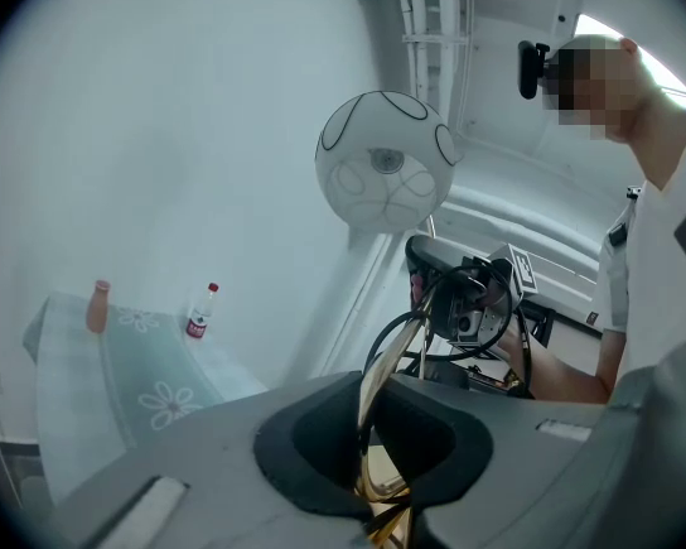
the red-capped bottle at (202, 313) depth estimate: 55.4 cm
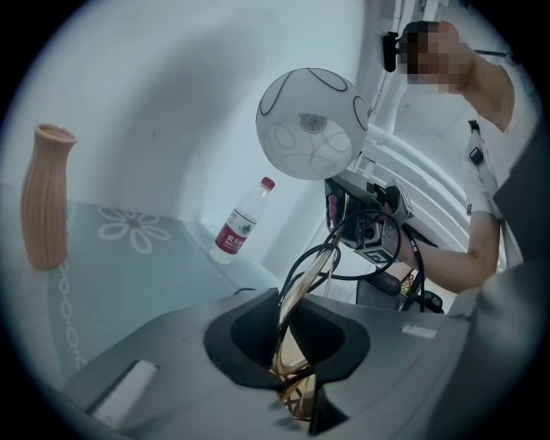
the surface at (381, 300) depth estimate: 78.2 cm
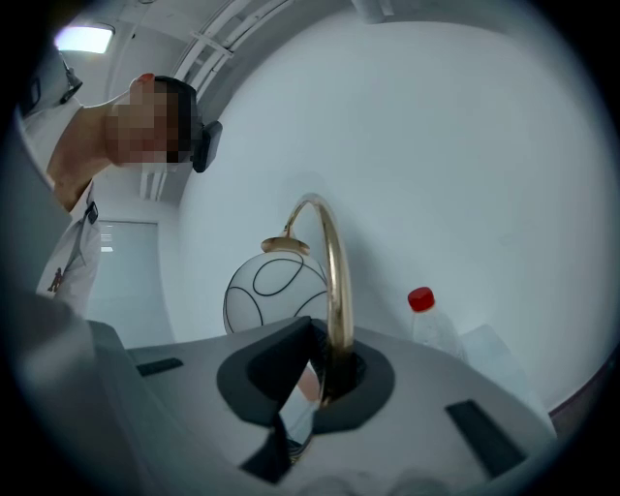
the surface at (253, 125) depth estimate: 64.0 cm
